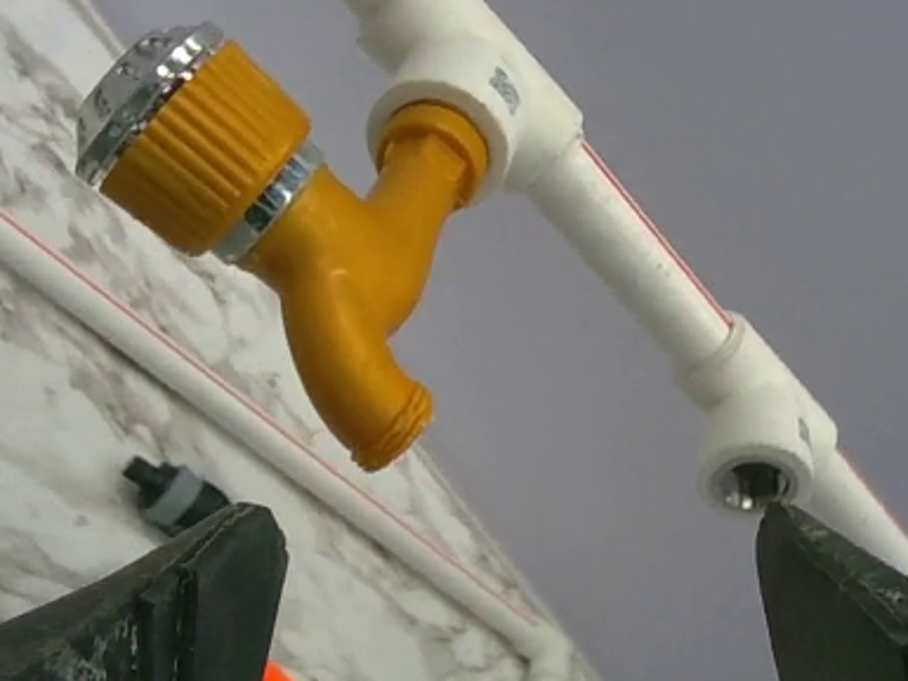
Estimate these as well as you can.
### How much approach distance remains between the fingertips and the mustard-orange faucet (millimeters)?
Approximately 58 millimeters

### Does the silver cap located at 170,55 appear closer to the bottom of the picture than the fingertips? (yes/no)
No

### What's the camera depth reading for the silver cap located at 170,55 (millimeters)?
Approximately 160 millimeters

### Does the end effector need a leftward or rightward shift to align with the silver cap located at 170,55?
Left

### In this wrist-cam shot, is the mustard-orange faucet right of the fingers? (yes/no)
No

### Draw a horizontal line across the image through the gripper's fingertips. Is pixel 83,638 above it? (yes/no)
No

